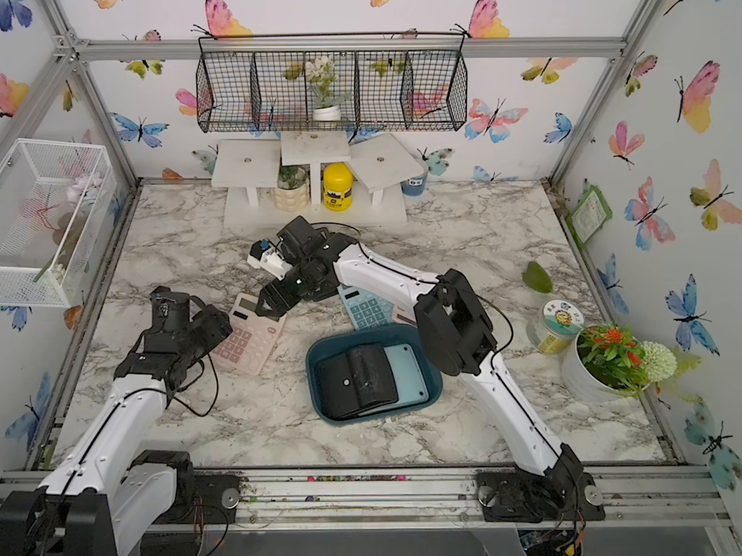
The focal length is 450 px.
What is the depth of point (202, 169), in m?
1.23
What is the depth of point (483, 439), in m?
0.81
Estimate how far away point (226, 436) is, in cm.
82.2
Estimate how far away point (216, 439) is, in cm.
82.0
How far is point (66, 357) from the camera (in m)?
0.97
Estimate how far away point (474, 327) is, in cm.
64.6
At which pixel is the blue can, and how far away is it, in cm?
(415, 187), 116.8 cm
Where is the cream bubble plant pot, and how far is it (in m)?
(292, 192), 1.100 m
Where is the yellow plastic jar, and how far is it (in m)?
(338, 179), 1.072 m
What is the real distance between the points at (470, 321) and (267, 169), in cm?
59.0
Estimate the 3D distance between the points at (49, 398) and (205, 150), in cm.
66.8
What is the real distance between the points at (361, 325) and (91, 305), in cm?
63.4
